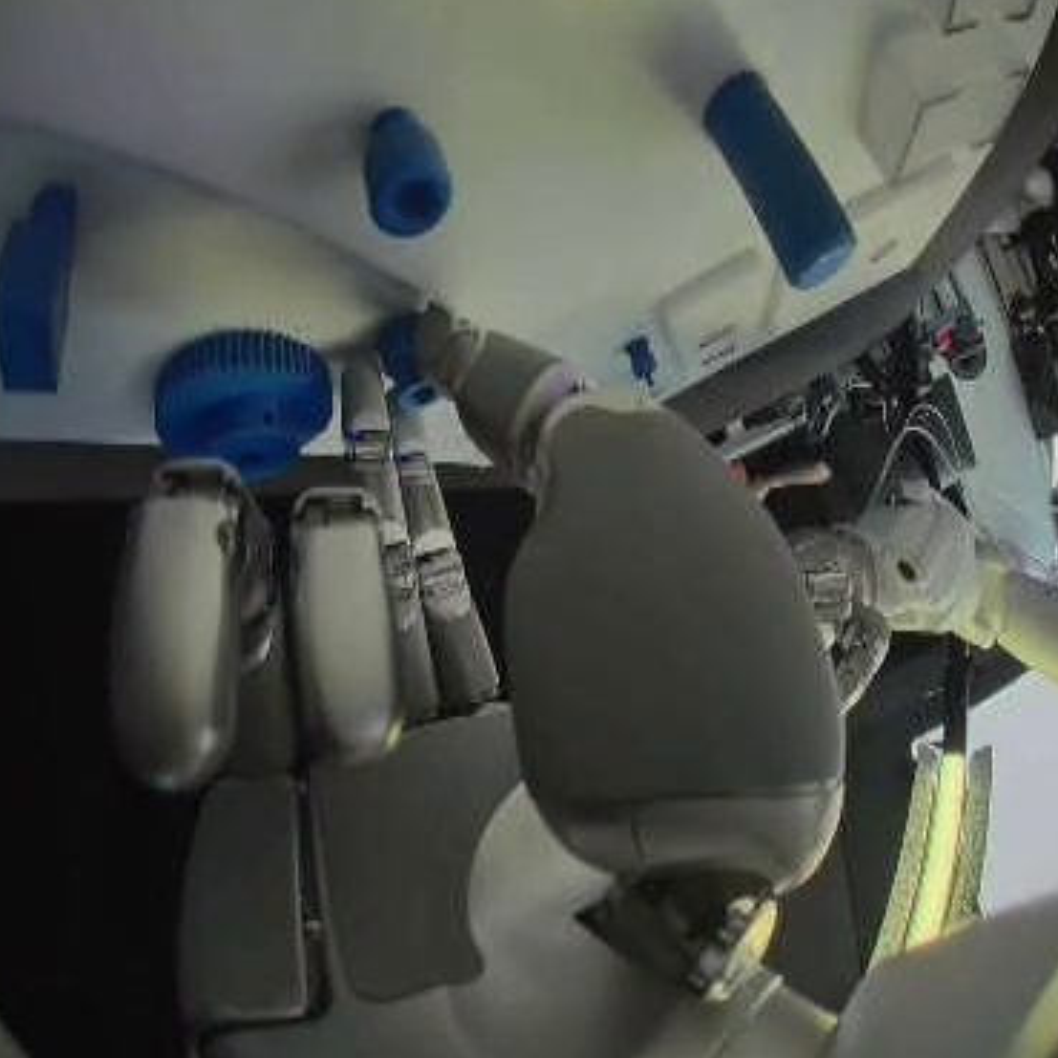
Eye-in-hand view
Looking at this image, is the blue gear placed to the right or the left of the short blue cylinder? Answer: left
which way does the short blue cylinder move in the image to get to the blue gear, up or down? Answer: down
If someone dragged the short blue cylinder to the blue gear, would that drag bring the object closer to the camera or farther from it? Answer: farther
